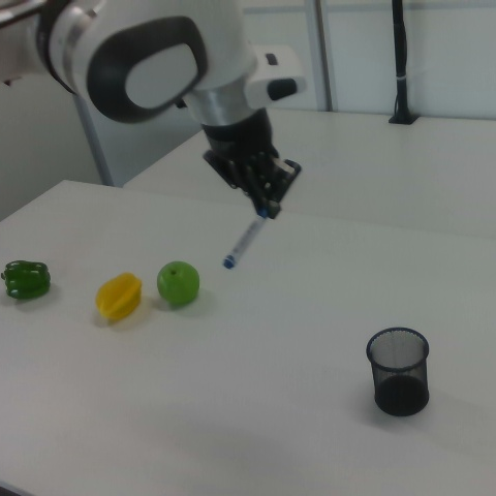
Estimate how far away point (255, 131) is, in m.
0.684
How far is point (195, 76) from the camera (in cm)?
57.6
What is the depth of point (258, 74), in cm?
63.8
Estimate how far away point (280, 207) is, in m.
0.806
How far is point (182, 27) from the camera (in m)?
0.552
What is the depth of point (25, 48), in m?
0.589
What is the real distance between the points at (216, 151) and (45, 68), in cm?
19.1
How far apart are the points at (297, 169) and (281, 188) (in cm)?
3.0
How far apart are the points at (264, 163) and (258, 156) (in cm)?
1.1
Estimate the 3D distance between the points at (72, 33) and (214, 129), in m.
0.174
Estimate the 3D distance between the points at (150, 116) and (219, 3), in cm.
12.0
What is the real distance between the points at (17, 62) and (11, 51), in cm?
1.2
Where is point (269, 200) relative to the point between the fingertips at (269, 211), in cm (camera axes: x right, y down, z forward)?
0.3, -1.1, -3.4
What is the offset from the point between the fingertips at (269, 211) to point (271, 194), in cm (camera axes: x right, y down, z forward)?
0.6, -1.8, -4.8
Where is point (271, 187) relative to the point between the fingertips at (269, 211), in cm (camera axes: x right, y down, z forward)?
0.6, -2.7, -4.5
